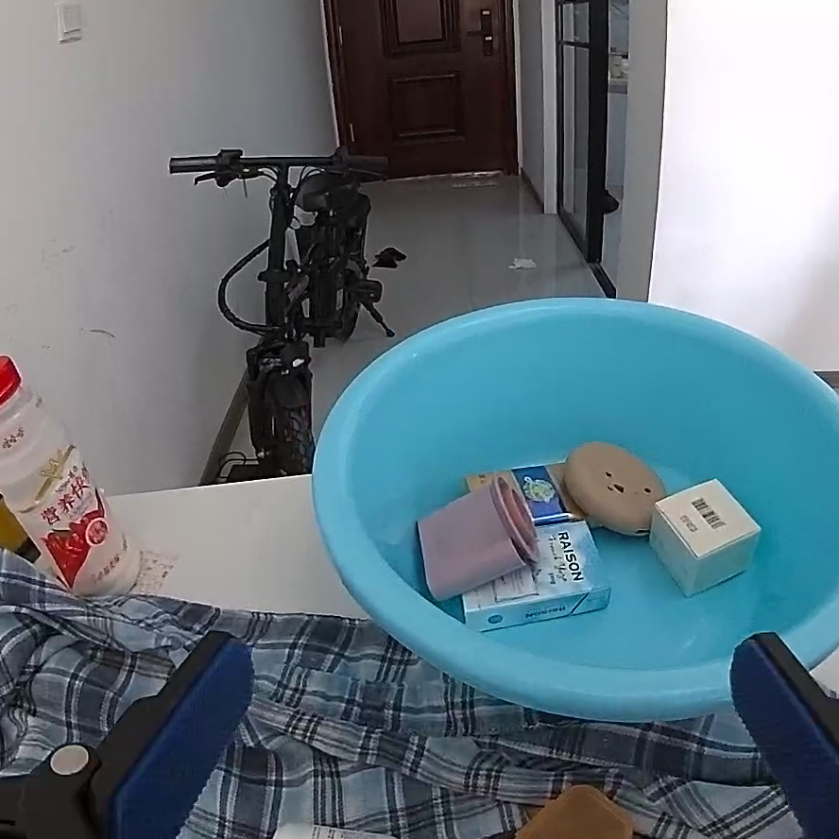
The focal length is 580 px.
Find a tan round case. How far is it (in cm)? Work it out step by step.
Position in the image: (612, 487)
Opposite edges: (570, 453), (651, 522)
Size in pixels = sqrt((651 - 570)**2 + (522 - 453)**2) = 106 px
True size ~ 7.2 cm
Depth = focal length * true size / size in pixels = 580 * 7.2 / 106 = 39.4 cm
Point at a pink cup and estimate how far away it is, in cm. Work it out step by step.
Position in the image: (466, 553)
Opposite edges: (421, 556), (529, 513)
Size in pixels = sqrt((529 - 421)**2 + (556 - 513)**2) = 116 px
True size ~ 6.9 cm
Depth = focal length * true size / size in pixels = 580 * 6.9 / 116 = 34.5 cm
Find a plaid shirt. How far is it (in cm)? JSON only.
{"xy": [22, 661], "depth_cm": 23.6}
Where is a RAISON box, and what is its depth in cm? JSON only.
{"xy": [551, 586], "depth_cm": 33.1}
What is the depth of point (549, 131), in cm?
276.5
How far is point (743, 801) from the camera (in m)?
0.218
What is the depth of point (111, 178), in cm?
94.6
